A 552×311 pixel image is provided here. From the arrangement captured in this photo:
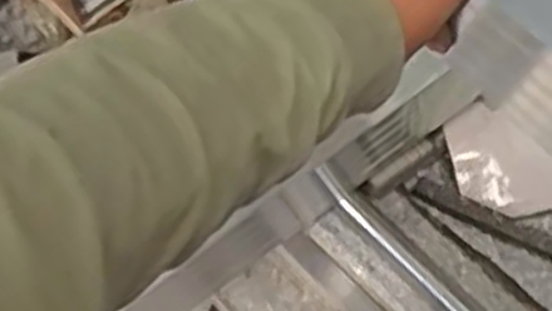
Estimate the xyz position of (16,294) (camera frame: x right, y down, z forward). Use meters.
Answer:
(-0.075, 0.041, 0.287)

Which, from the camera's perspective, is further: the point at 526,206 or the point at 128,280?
the point at 526,206

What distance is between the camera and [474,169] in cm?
103.8

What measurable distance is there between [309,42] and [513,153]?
66.3 centimetres

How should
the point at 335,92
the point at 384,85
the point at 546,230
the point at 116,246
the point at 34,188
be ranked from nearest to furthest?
the point at 34,188 < the point at 116,246 < the point at 335,92 < the point at 384,85 < the point at 546,230

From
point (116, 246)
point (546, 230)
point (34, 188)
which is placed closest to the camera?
point (34, 188)

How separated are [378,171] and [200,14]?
59.8 centimetres

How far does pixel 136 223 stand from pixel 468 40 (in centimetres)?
62.9

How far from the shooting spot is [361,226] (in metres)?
0.953

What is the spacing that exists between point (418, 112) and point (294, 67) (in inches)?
20.53

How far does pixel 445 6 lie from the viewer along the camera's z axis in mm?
494

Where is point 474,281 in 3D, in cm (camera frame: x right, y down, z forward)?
(20.2, 12.8, 94.1)

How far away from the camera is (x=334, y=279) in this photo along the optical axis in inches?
49.67

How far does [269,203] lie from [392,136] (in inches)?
5.68

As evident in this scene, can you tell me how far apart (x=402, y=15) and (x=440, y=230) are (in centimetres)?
55.3

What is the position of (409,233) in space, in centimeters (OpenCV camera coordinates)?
(14.0, 8.2, 98.3)

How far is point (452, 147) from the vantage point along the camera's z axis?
105.0 centimetres

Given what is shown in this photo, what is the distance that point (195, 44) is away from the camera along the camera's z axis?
1.265 ft

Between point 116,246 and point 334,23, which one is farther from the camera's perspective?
point 334,23

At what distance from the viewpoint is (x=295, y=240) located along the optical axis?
101.8 cm

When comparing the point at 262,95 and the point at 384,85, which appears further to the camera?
the point at 384,85

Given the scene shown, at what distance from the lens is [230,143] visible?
0.376 m

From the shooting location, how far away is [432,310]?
0.940 meters
